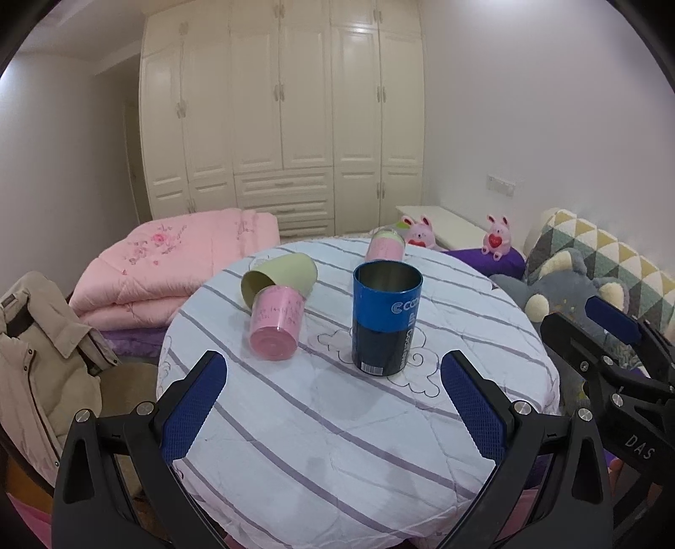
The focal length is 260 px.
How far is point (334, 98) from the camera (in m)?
1.656
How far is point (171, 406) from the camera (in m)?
0.065
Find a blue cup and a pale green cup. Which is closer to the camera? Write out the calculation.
Blue cup: pixel (376, 355), depth ≈ 24.7 cm
Pale green cup: pixel (296, 271), depth ≈ 36.0 cm
Comparison: 24.7 < 36.0
Closer: blue cup
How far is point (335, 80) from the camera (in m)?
1.578
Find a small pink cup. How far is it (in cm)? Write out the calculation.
Location: (277, 305)
Edge pixels: (269, 359), (282, 286)
Size in the image = √((282 - 269)² + (359 - 286)²) = 74 px
Real size ≈ 8.8 cm
Distance = focal length · real size / size in the image = 260 · 8.8 / 74 = 30.9 cm
